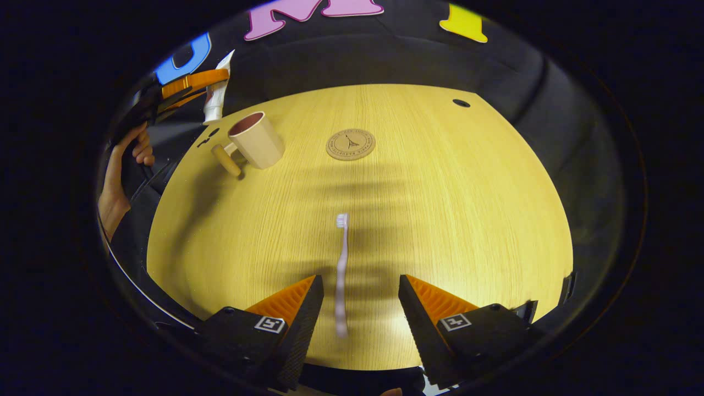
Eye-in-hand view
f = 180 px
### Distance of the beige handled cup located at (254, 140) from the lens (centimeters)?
25

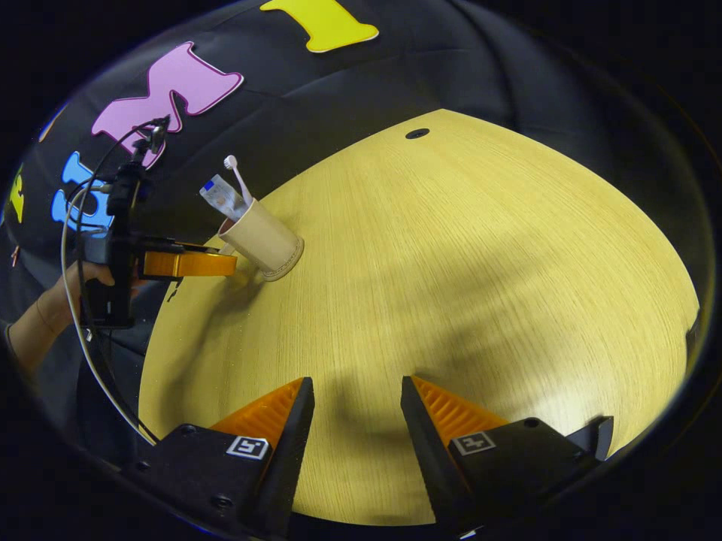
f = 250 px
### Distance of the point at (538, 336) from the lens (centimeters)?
13

